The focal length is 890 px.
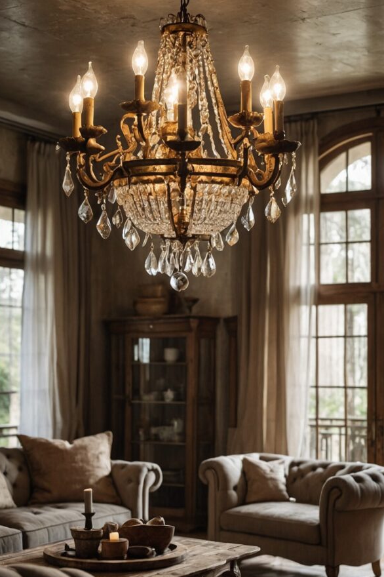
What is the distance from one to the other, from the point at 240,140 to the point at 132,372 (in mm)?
4540

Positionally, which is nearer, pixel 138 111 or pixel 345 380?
pixel 138 111

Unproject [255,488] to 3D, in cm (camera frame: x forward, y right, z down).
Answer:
(653, 47, 148)

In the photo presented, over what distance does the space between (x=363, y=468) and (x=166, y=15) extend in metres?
3.38

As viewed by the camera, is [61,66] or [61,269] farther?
[61,269]

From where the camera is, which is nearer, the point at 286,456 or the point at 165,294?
the point at 286,456

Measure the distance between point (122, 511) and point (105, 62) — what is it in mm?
3251

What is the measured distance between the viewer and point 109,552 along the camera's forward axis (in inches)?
172

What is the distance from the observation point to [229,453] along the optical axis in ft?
25.5

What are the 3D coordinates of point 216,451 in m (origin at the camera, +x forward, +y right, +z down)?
(7.93, 0.22, 1.46)

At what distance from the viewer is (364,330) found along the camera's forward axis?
736 centimetres

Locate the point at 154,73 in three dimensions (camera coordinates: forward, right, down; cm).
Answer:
(678, -29, -164)

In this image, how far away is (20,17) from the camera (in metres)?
5.62

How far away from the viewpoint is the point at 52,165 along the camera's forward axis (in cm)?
807

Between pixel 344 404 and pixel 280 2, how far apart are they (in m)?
3.41

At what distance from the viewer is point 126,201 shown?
4.11 m

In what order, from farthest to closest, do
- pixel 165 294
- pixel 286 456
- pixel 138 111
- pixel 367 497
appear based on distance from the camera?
pixel 165 294 > pixel 286 456 > pixel 367 497 > pixel 138 111

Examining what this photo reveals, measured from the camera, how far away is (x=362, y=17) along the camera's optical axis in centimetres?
562

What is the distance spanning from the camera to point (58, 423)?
785cm

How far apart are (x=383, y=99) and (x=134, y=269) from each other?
293cm

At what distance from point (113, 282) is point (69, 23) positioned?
353cm

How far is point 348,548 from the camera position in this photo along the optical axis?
19.1 ft

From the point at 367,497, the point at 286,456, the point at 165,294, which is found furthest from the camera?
the point at 165,294
